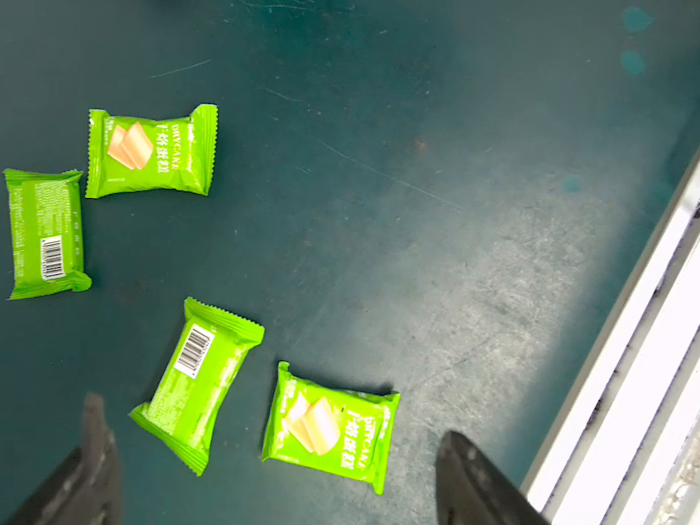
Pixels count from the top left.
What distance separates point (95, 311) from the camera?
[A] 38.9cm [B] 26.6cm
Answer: B
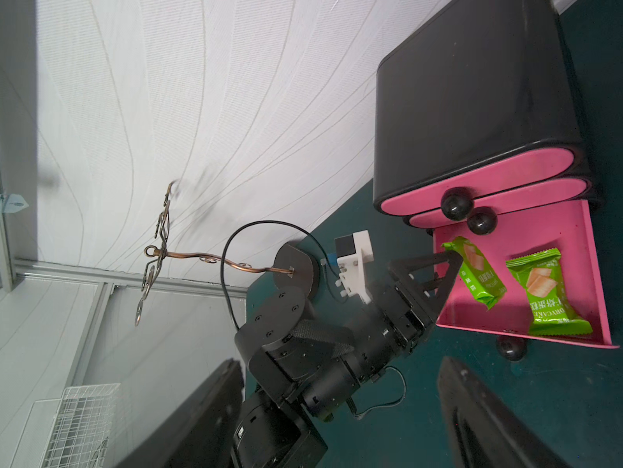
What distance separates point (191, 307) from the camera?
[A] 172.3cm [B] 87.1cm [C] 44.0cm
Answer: B
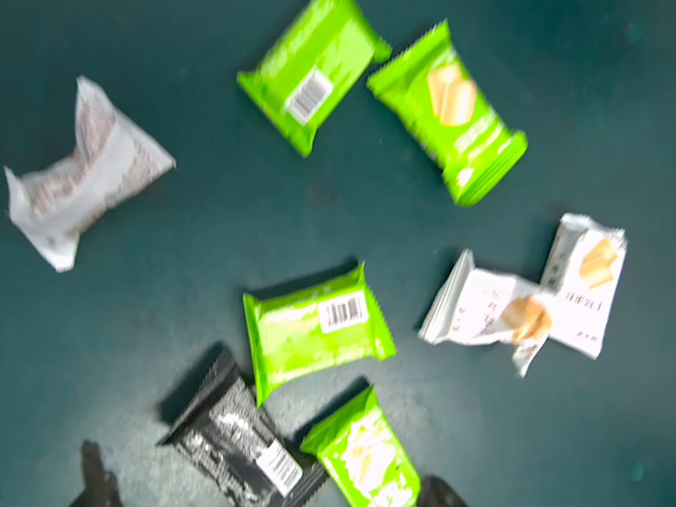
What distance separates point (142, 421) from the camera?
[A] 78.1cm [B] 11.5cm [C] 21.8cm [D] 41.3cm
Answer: C
